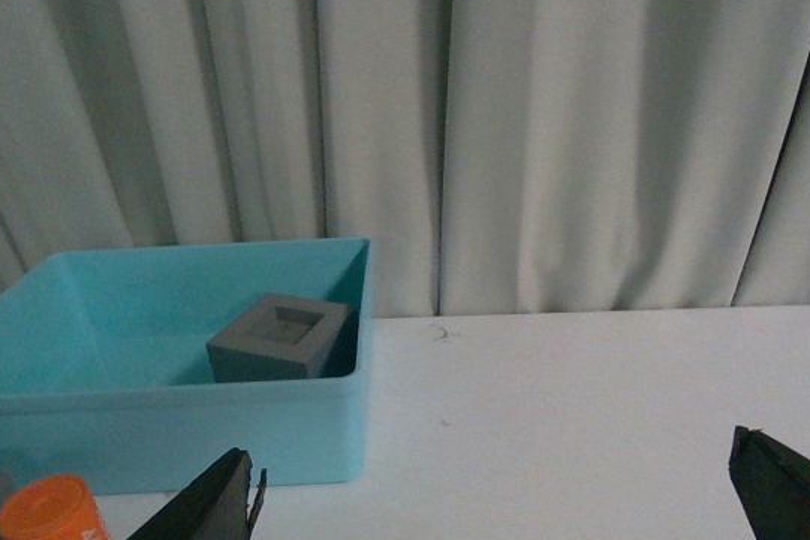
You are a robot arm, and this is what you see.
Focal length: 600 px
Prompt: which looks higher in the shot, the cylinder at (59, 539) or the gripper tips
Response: In the shot, the gripper tips appear higher than the cylinder at (59, 539).

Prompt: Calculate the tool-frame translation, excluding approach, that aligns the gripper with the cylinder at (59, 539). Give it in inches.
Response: It's 7.9 in left and 7.5 in down.

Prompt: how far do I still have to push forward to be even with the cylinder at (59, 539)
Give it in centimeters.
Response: 13.8 cm or so.

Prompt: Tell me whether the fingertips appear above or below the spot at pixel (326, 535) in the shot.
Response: In the shot, the fingertips are above the spot at pixel (326, 535).

